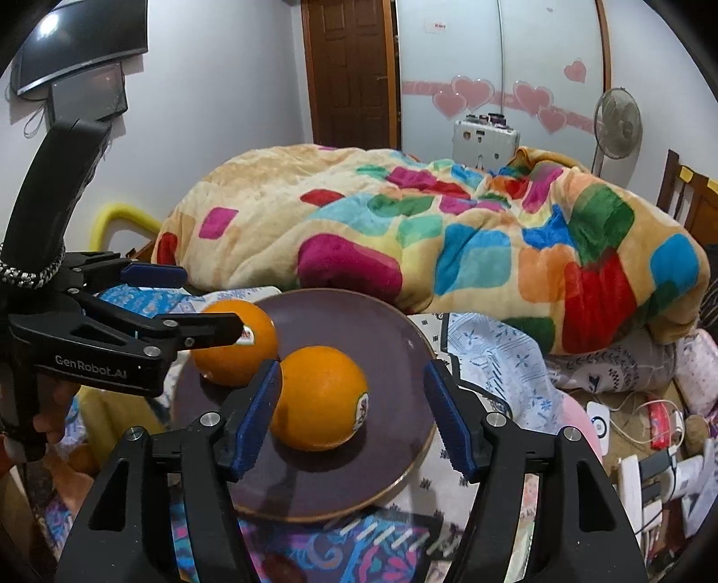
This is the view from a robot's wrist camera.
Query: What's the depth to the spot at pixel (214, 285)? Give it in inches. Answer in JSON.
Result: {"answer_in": 18.5}
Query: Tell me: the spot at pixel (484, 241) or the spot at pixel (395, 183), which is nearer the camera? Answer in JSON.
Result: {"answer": "spot at pixel (484, 241)"}
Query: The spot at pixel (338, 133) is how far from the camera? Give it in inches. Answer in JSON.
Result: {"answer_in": 92.4}
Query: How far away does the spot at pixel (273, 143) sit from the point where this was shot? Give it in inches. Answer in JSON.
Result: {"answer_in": 79.9}
